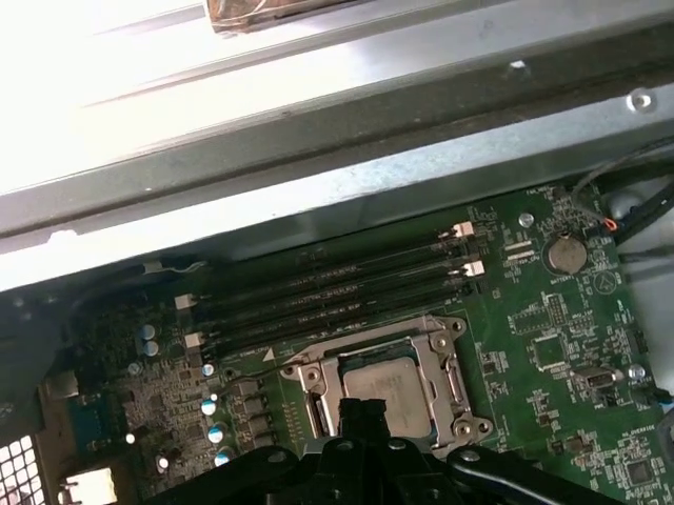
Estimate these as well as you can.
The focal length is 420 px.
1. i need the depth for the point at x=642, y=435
~222mm
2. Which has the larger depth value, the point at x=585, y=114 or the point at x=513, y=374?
The point at x=513, y=374
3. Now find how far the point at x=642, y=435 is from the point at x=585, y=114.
~221mm
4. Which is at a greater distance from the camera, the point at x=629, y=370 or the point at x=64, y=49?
The point at x=64, y=49
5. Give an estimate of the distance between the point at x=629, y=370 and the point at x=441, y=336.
~105mm
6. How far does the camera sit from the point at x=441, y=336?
~219mm
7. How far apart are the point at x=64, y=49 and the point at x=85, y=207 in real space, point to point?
~252mm
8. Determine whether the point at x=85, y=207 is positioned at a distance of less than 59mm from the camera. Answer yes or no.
No
